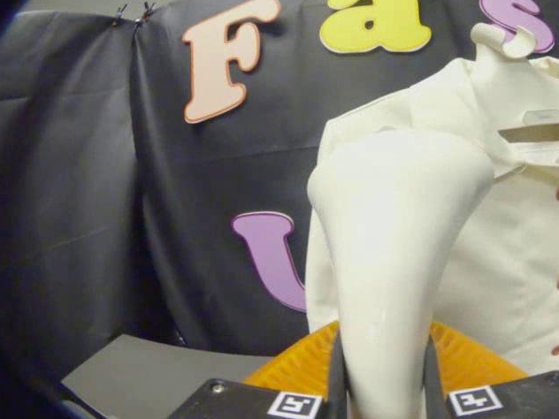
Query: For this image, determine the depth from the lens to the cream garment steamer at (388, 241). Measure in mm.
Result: 108 mm
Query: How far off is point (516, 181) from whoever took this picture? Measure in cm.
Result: 16.8 cm
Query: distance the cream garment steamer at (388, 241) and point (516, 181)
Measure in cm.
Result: 15.7 cm
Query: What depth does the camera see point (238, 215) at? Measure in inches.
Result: 25.3 in
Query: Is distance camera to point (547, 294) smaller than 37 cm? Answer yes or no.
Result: yes
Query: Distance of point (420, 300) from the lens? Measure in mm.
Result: 99 mm
